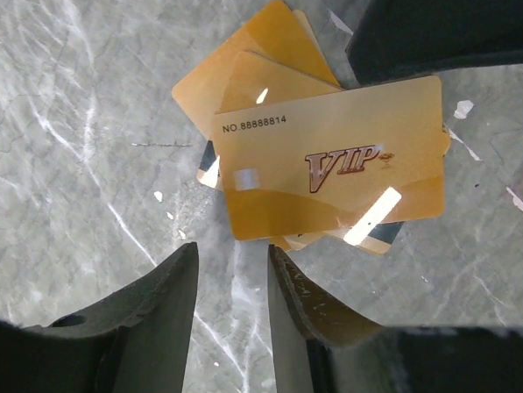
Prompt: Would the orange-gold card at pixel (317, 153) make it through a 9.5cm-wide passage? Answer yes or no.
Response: Yes

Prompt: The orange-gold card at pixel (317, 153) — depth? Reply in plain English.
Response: Estimated at 14.8cm.

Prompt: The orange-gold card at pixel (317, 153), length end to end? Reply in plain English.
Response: I'd guess 8.8cm.

